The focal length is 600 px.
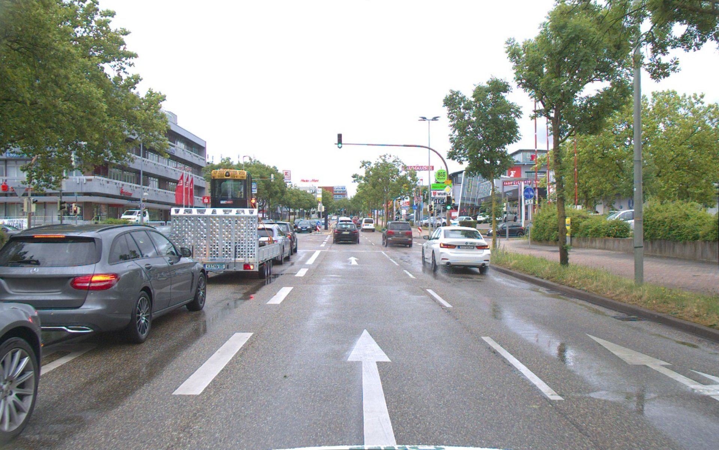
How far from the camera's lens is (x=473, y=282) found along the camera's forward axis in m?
16.2

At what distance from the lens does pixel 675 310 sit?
33.3ft

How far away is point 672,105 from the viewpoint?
1860 inches

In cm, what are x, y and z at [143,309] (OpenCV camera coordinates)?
(-284, 107, 774)

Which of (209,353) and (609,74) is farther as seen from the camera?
(609,74)

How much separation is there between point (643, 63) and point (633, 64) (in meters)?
0.18

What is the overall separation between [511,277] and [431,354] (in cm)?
1165

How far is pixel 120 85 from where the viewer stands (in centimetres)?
2745

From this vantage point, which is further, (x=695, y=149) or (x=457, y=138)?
(x=695, y=149)

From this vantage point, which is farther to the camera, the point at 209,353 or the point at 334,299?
the point at 334,299

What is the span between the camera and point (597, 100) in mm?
16134

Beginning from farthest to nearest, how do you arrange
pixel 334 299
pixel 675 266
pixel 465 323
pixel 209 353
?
pixel 675 266 > pixel 334 299 > pixel 465 323 > pixel 209 353

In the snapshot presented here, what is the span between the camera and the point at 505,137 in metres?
26.0

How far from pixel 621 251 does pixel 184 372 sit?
23583 millimetres

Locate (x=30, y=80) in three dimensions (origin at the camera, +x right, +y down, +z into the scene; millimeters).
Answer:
(-11295, -4534, 20423)

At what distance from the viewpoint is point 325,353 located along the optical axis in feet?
23.3

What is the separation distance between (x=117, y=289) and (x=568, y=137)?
524 inches

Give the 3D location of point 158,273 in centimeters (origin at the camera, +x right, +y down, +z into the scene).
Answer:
(-281, 68, 822)

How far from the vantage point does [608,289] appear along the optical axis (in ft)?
42.5

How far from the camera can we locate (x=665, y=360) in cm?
689

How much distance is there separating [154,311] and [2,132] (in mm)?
18595

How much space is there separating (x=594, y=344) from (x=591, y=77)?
11361mm

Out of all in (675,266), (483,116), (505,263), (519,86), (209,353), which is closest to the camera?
(209,353)
